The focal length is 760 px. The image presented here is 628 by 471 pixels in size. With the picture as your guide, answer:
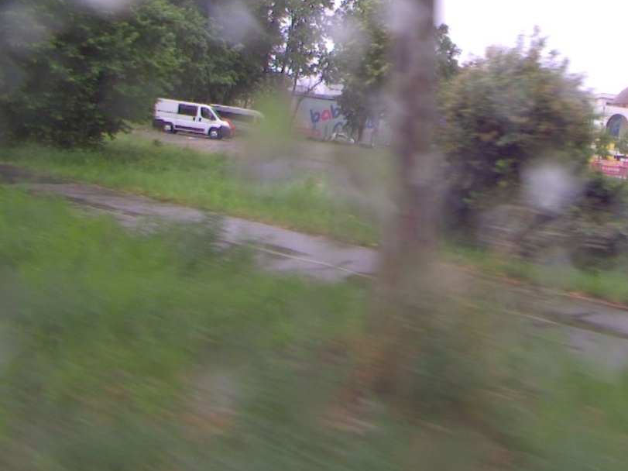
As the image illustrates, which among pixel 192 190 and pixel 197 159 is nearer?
pixel 192 190

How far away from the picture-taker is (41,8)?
20428 mm

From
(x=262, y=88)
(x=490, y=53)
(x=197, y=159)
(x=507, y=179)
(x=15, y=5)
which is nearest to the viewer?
(x=507, y=179)

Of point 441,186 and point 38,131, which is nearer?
point 441,186

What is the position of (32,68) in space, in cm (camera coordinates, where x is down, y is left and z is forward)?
(-387, 655, 1940)

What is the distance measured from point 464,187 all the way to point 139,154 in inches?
429

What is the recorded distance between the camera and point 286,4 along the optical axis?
7993 centimetres

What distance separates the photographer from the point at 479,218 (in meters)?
12.0

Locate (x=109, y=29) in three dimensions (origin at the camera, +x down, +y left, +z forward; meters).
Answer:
(-4.88, 4.89, 19.50)

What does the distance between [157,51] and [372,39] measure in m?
5.96

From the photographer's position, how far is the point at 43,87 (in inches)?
763

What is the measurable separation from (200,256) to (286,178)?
1114 centimetres

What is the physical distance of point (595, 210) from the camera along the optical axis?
11232 mm

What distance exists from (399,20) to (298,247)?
1336 cm

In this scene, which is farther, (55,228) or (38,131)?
(38,131)

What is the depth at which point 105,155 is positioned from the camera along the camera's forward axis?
2046 centimetres

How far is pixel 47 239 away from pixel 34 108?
13390 millimetres

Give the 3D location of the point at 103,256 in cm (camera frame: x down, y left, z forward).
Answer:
(13, 161, 641)

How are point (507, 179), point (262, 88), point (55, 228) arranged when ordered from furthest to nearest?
point (262, 88) → point (507, 179) → point (55, 228)

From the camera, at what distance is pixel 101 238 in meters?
7.40

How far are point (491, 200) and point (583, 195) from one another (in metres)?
1.42

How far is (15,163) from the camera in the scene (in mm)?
18226

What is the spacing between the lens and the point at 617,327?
24.9ft
